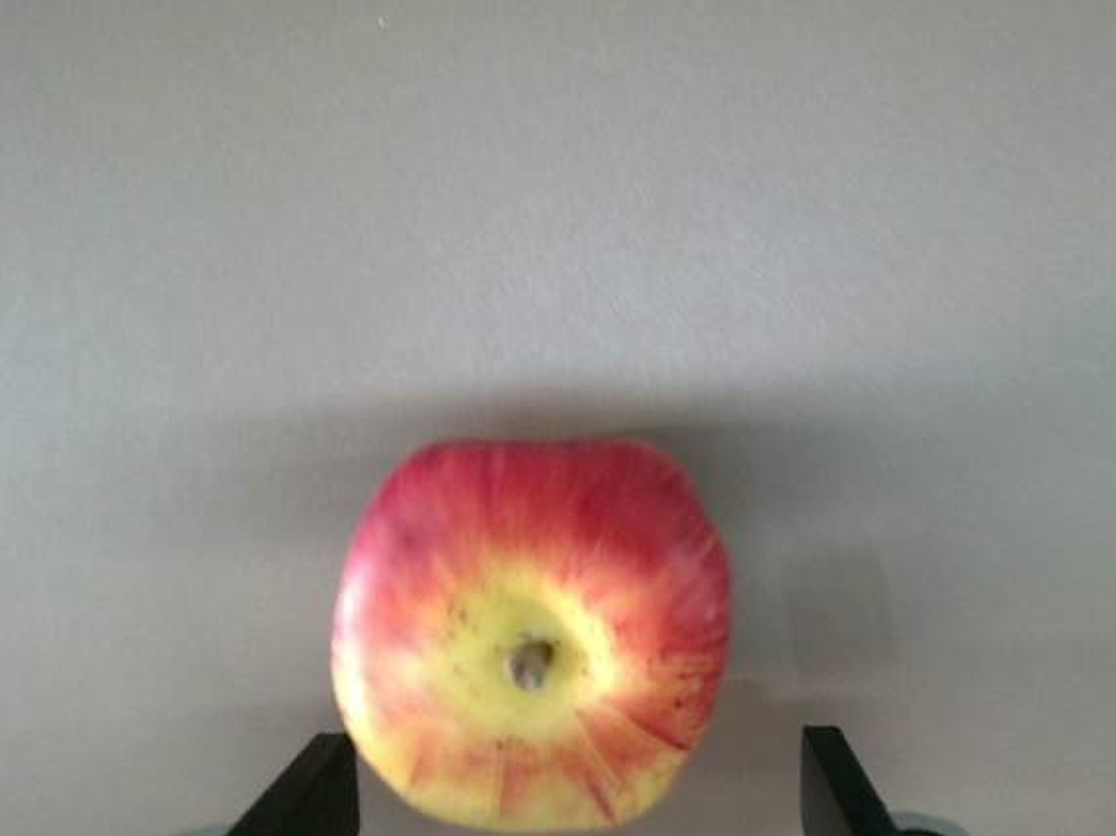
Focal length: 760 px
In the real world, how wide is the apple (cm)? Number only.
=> 6.2
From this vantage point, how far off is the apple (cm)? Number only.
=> 11.5
